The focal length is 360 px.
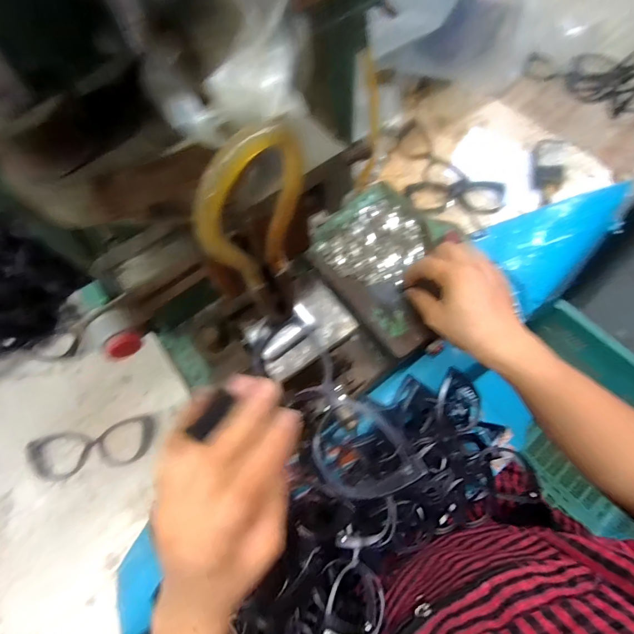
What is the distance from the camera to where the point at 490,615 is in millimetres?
236

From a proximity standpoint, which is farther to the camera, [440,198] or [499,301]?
[440,198]

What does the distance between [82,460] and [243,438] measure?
357mm

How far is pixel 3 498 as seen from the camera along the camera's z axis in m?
0.44

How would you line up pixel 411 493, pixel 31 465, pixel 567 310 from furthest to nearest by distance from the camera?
pixel 567 310 → pixel 31 465 → pixel 411 493

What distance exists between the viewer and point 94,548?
41.0cm

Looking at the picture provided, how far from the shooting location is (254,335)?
0.907ft

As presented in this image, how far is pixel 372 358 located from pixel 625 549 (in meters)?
0.25

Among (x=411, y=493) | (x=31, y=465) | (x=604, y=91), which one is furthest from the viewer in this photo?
(x=604, y=91)

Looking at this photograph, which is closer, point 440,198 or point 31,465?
point 31,465

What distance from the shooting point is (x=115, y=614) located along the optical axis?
0.38 metres

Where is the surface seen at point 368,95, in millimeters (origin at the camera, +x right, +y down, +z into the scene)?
(55, -235, 386)

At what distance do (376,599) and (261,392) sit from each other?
0.26m

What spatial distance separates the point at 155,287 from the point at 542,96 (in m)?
0.96

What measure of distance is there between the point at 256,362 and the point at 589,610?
255 mm

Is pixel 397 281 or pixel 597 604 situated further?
pixel 397 281

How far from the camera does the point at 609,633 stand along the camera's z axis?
20.1cm

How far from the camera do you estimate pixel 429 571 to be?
328mm

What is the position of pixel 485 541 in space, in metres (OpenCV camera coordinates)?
(0.152, 0.203, 0.328)

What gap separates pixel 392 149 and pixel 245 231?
55.8cm

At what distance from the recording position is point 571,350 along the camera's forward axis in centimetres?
106.8

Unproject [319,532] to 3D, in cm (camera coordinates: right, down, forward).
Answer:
(0.2, 21.5, 36.3)

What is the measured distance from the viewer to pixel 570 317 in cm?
111.6
